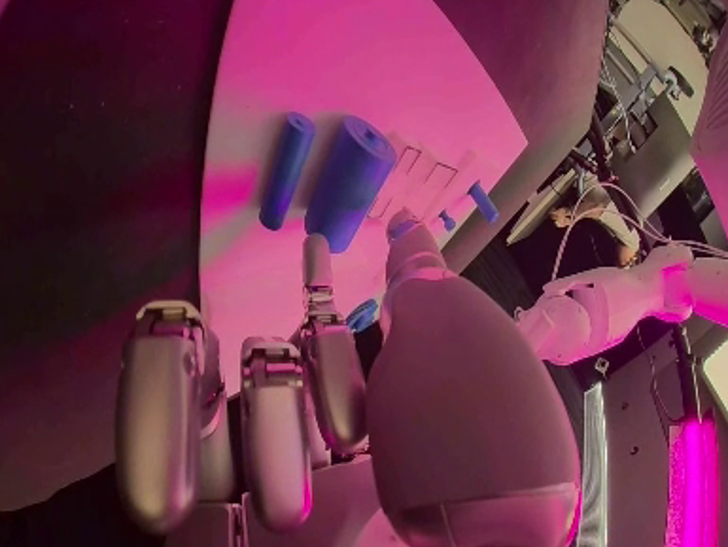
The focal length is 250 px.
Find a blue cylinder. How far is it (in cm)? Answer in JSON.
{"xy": [360, 159], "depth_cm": 10.8}
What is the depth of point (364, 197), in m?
0.12
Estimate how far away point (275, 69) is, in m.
0.08
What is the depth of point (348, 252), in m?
0.23
